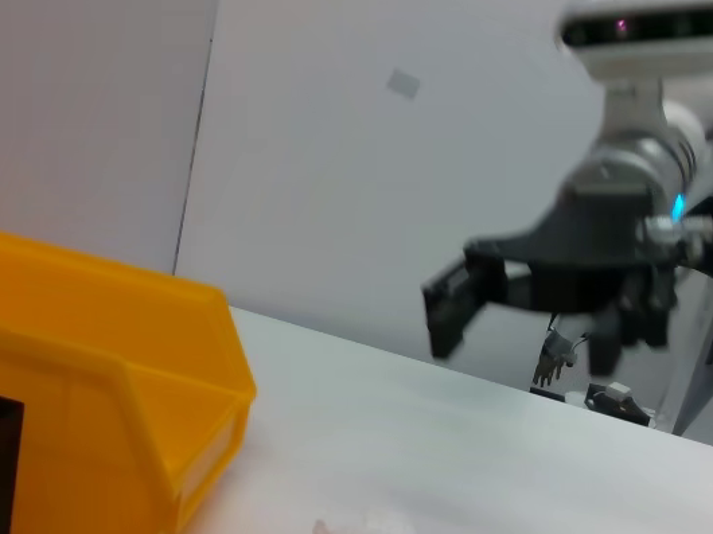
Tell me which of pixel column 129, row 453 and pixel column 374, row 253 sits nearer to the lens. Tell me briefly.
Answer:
Closer: pixel column 129, row 453
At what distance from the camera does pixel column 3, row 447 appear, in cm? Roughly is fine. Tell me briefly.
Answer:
Close to 33 cm.
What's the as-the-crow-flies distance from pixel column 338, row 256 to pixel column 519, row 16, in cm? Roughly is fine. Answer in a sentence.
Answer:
The distance is about 30 cm.
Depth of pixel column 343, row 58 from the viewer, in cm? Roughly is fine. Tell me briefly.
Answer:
Approximately 82 cm.
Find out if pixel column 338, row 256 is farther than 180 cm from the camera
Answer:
nope
